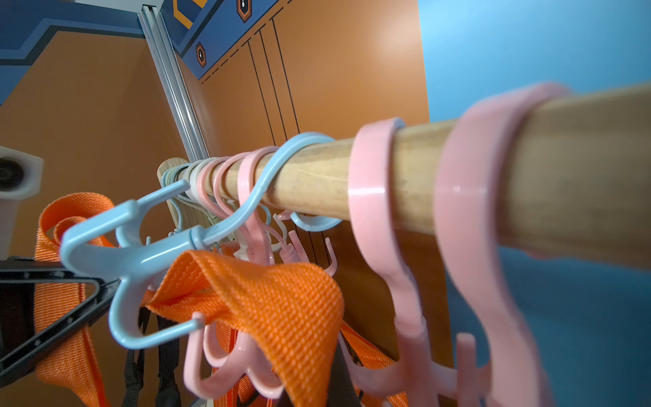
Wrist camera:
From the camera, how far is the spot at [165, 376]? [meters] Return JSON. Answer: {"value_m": 0.376}
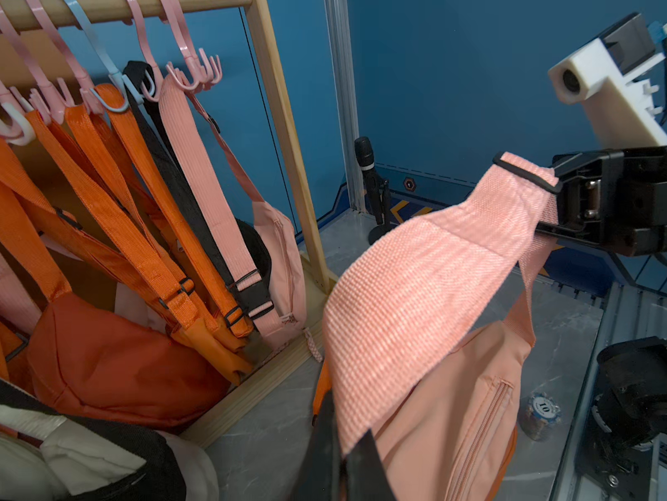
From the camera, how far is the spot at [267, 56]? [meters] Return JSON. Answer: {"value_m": 0.424}
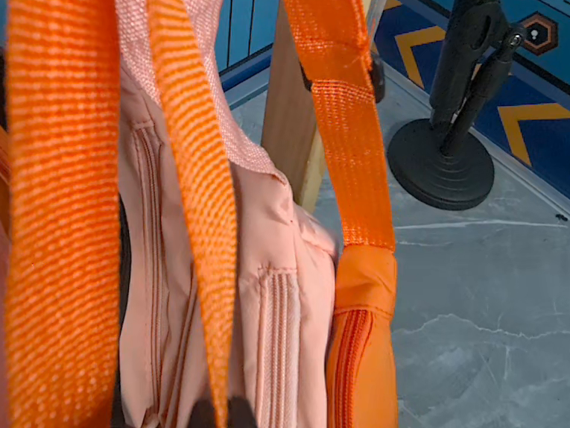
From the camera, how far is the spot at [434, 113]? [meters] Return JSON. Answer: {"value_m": 0.533}
